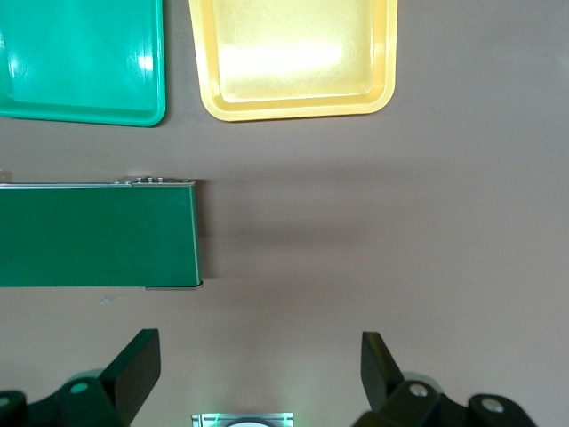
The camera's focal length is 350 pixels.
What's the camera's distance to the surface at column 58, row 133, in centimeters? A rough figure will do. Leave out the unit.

51

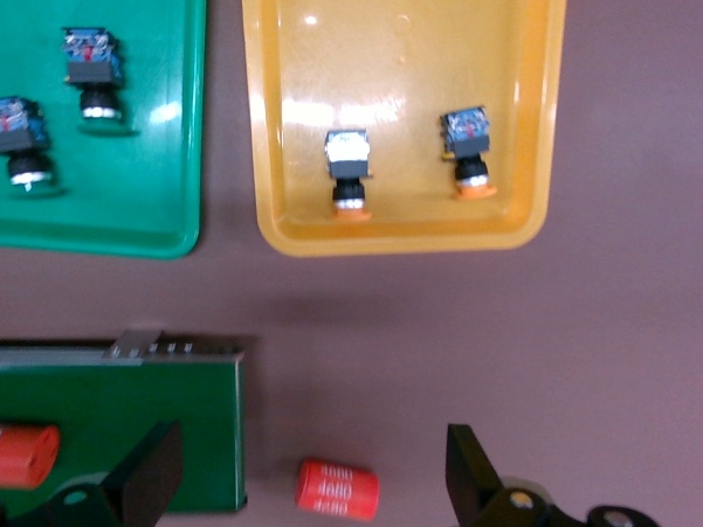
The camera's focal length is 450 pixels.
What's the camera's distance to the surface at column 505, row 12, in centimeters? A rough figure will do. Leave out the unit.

40

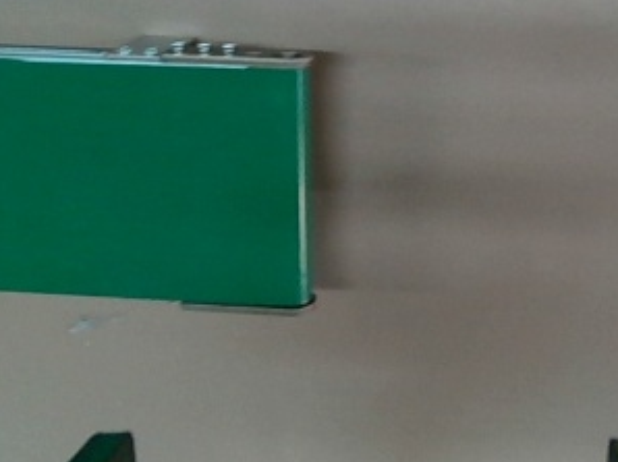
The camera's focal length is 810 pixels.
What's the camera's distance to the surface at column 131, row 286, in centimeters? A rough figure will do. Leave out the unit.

52

